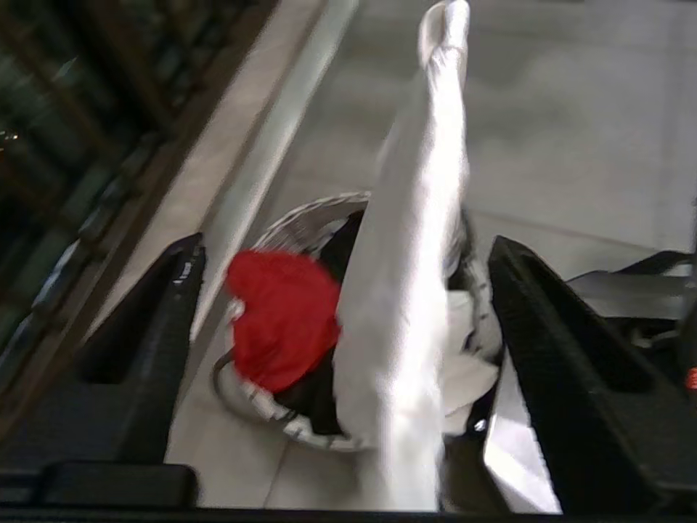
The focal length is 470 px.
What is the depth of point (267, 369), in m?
0.66
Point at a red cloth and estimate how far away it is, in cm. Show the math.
Pixel: (287, 329)
Edges: (282, 252), (284, 389)
Apparent span = √((284 − 282)² + (389 − 252)²) = 137 px
Real span ≈ 19.4 cm
Distance from the camera = focal length × real span / apparent span = 470 × 19.4 / 137 = 66.6 cm
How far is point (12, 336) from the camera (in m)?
0.69
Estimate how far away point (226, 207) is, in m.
0.99
